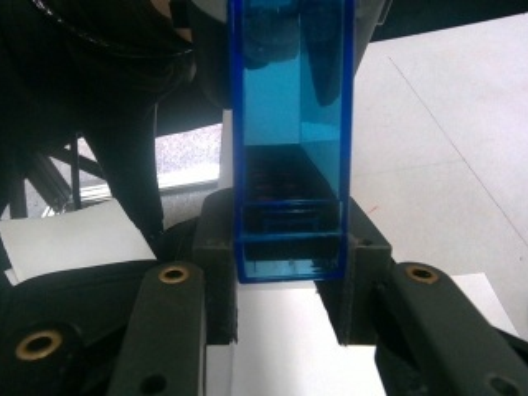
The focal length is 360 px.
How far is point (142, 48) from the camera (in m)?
0.27
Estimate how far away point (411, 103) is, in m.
0.34
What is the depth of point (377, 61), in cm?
40.8
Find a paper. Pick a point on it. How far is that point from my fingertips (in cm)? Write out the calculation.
Where the fingertips would meet: at (271, 225), depth ~ 11.2 cm
Paper: at (84, 238), depth ~ 29.0 cm
Ahead = object depth - fingertip depth = 29.0 - 11.2 = 17.8 cm
Right of the fingertips ~ -13.7 cm
Down from the fingertips ~ 2.4 cm
Distance = sqrt(ahead**2 + right**2 + down**2) = sqrt(17.8**2 + (-13.7)**2 + 2.4**2) = 22.6 cm
